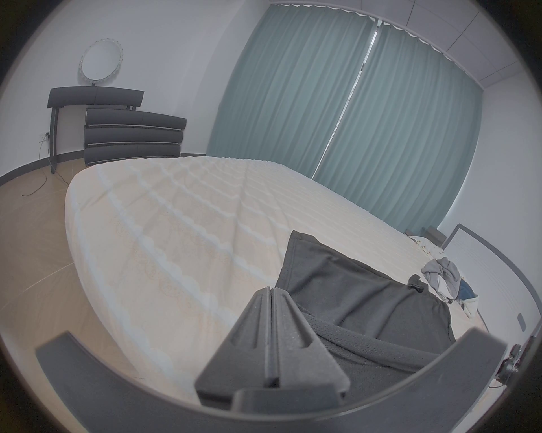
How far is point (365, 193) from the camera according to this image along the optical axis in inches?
57.31

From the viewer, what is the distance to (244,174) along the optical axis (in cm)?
57.0

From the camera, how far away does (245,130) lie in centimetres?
177.3

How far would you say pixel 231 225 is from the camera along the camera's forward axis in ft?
0.854

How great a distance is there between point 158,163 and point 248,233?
1.113 feet

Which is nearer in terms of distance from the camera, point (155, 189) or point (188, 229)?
point (188, 229)

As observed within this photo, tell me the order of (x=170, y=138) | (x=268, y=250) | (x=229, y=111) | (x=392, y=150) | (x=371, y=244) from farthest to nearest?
(x=229, y=111) → (x=170, y=138) → (x=392, y=150) → (x=371, y=244) → (x=268, y=250)

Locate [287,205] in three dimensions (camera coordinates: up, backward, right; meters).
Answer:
(0.035, -0.462, 0.053)

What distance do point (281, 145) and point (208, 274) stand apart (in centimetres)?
177.8

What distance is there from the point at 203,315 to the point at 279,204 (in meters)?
0.357

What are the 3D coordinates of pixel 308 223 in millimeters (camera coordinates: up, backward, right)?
(-20, -404, 105)

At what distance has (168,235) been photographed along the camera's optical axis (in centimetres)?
18.2

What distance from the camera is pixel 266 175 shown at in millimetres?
704

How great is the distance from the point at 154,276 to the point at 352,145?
179.0 cm

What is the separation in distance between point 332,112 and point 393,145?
746mm

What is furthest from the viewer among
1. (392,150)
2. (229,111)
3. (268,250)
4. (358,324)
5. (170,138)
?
(229,111)

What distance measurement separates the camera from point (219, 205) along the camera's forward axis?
11.99 inches

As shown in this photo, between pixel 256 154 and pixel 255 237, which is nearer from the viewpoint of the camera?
pixel 255 237

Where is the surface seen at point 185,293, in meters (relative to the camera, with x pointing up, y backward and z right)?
(-0.081, -0.131, -0.090)

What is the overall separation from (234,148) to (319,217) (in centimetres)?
186.5

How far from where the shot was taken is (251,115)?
5.470 ft

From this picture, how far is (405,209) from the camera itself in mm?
1321

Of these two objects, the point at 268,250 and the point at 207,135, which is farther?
the point at 207,135
